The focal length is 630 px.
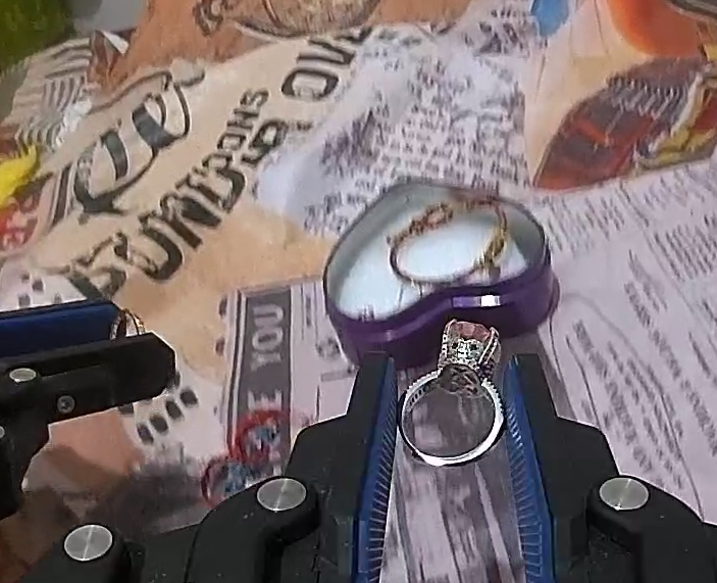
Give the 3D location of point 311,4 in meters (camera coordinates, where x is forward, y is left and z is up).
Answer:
(0.602, 0.054, 0.292)

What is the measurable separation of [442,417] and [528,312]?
6.1cm

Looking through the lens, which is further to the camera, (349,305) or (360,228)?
(360,228)

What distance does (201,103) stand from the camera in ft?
1.45

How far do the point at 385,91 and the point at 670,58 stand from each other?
0.27 meters

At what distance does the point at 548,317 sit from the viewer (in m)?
0.27

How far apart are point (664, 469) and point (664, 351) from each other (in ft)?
0.19

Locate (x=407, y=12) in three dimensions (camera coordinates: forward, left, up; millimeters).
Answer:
(576, -44, 272)

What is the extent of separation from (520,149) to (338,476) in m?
0.30

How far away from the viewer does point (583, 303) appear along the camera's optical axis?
0.27m

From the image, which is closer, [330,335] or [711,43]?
[330,335]

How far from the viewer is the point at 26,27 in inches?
58.04

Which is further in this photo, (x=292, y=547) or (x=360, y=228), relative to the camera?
(x=360, y=228)

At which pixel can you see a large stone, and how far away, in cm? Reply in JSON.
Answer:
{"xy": [470, 340], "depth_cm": 17.2}

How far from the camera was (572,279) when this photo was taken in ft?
0.94

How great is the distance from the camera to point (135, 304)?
313 mm

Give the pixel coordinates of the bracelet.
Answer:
(461, 235)

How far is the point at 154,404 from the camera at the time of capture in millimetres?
271

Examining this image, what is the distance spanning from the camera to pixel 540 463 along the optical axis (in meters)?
0.09
